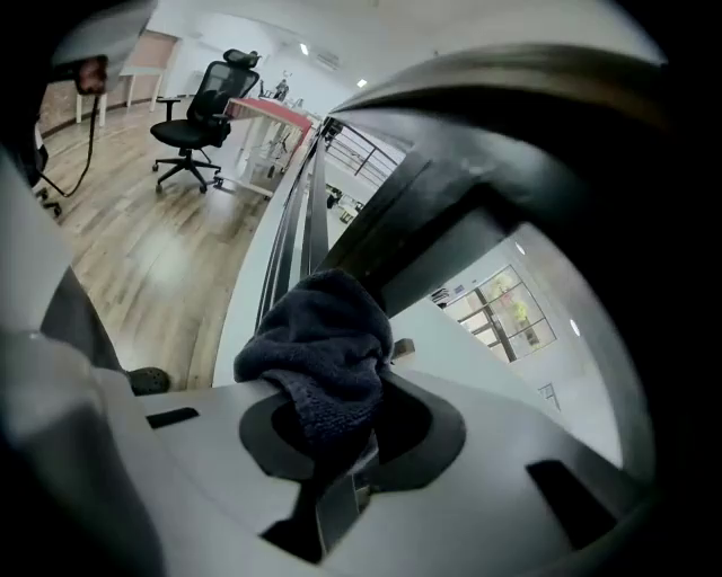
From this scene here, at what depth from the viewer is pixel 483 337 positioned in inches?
224.95

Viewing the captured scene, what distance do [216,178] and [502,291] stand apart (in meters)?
8.263

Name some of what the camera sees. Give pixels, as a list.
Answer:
- dark cloth (322, 360)

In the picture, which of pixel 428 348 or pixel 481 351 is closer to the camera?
pixel 481 351

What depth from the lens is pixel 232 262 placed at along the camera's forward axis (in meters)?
0.921

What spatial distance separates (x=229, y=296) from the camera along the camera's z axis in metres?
0.802

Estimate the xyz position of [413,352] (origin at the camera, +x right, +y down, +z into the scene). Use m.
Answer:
(0.554, 0.704, 1.663)

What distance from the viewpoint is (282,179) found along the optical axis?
1.698 m

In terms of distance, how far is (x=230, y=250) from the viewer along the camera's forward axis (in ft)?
3.117

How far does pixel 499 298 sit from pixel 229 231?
25.984ft

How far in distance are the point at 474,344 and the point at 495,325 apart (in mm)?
6068

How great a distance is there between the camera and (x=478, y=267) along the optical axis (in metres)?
6.430

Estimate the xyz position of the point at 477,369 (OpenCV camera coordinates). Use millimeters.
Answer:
(958, 689, 1144)

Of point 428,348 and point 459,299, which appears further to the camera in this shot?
point 459,299

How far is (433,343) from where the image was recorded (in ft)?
5.032

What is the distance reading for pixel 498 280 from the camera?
5752 mm

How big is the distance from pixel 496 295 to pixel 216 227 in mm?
8012
